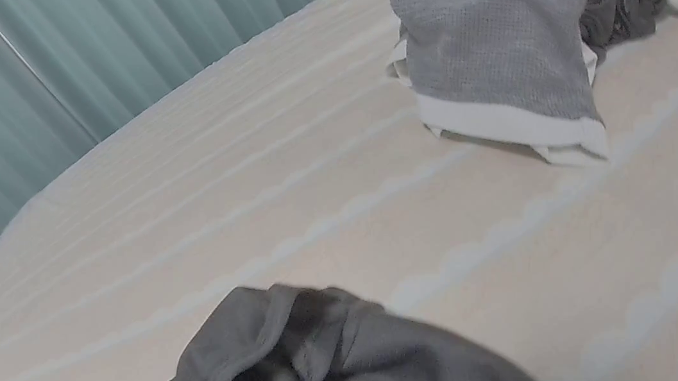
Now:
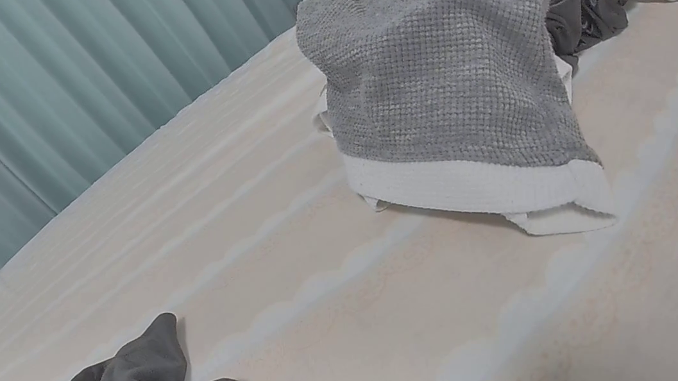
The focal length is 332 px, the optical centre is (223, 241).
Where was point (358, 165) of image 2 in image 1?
[429, 102]
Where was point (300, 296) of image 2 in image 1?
[382, 190]
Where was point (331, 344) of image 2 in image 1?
[409, 219]
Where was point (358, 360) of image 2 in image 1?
[429, 228]
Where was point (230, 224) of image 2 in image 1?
[312, 142]
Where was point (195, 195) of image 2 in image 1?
[272, 120]
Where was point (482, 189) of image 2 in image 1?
[519, 127]
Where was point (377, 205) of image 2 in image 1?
[441, 133]
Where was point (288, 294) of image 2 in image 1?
[372, 189]
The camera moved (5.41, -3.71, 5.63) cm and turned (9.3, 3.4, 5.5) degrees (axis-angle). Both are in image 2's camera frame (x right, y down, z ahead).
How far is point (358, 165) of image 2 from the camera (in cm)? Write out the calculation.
In image 1: (429, 102)
Lens distortion: too large to triangulate
Depth by eye: about 17.8 cm
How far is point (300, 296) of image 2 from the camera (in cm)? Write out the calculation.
In image 1: (382, 190)
Lens distortion: too large to triangulate
Depth by eye: about 16.6 cm
